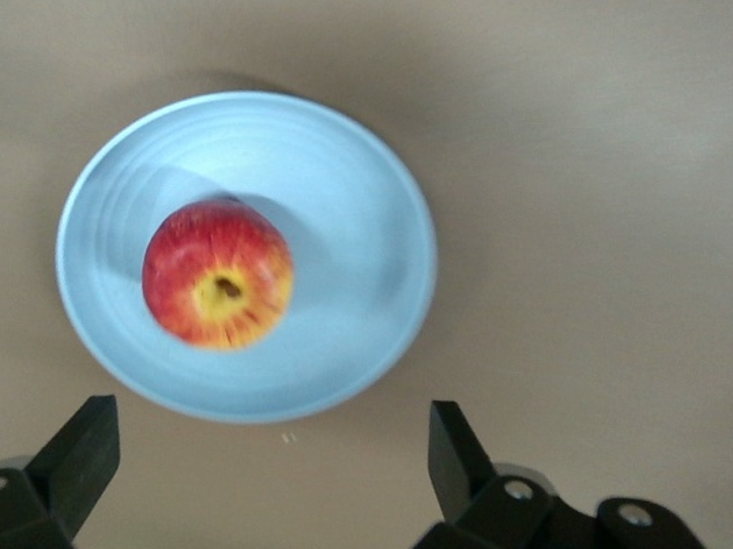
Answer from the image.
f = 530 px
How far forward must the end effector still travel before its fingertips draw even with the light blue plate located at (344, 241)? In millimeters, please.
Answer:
140 millimeters.
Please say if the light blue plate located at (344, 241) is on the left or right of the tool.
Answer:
Right.
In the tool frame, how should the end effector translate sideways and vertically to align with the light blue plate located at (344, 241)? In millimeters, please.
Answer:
30 millimeters to the right, 45 millimeters up.
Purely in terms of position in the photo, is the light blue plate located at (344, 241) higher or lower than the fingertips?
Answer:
Higher.
